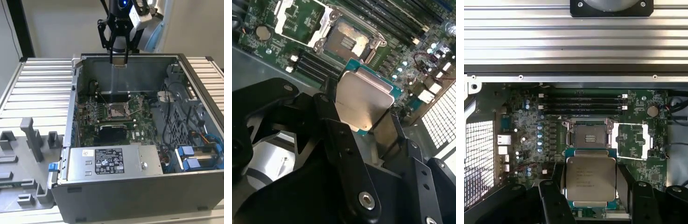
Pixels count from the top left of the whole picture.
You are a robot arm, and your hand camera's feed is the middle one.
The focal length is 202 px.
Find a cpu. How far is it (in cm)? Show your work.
Position in the image: (363, 103)
Opposite edges: (337, 83), (383, 113)
Size in pixels = sqrt((383 - 337)^2 + (113 - 83)^2) = 55 px
Real size: about 4.2 cm
Depth = focal length * real size / size in pixels = 202 * 4.2 / 55 = 15.4 cm
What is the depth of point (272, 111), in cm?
9.4
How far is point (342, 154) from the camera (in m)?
0.075
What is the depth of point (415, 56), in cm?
31.8
